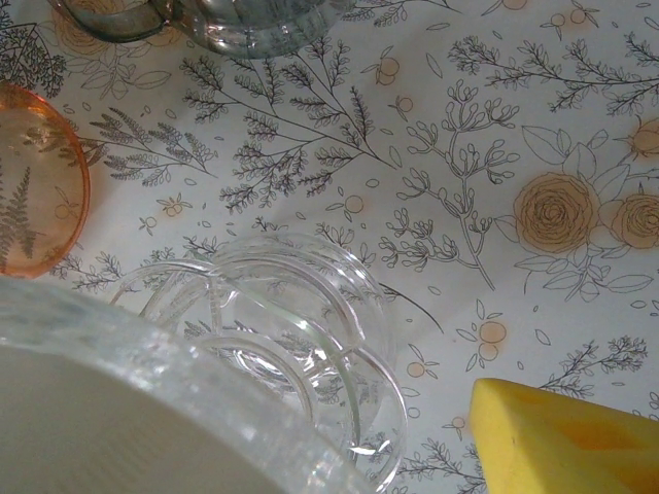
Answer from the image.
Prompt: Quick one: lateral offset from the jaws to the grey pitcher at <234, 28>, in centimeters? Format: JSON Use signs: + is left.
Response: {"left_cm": 4.3}

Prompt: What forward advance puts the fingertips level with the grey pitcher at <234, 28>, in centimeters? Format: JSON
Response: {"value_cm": 13.0}

